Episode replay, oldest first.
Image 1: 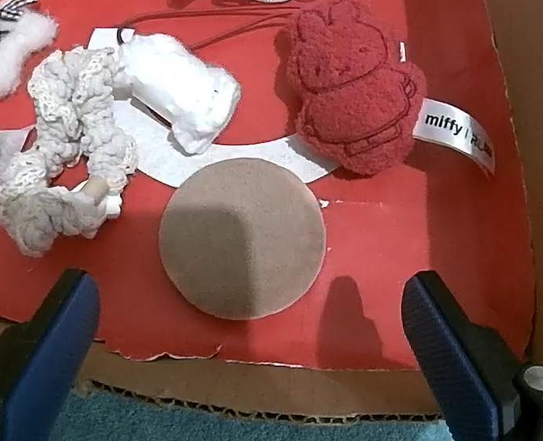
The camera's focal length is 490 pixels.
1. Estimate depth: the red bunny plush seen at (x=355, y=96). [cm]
15.2
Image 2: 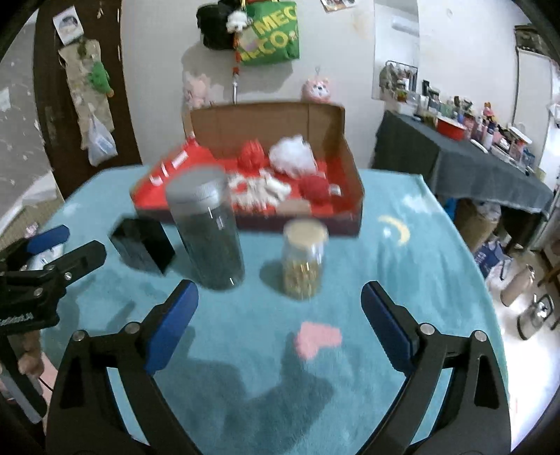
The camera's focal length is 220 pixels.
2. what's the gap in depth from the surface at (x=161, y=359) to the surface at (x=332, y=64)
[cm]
90.5
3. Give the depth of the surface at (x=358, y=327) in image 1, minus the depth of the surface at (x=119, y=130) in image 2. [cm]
-103.6
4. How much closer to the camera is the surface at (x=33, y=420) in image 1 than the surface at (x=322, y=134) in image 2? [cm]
37.2
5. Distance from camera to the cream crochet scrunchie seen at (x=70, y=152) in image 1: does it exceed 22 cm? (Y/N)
N
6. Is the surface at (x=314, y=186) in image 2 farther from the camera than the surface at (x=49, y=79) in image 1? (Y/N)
Y
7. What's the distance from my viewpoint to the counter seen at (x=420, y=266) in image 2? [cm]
24.5
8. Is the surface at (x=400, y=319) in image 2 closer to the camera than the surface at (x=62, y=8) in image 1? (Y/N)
Y
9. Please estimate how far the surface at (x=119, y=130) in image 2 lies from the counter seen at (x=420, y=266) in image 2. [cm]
184.4
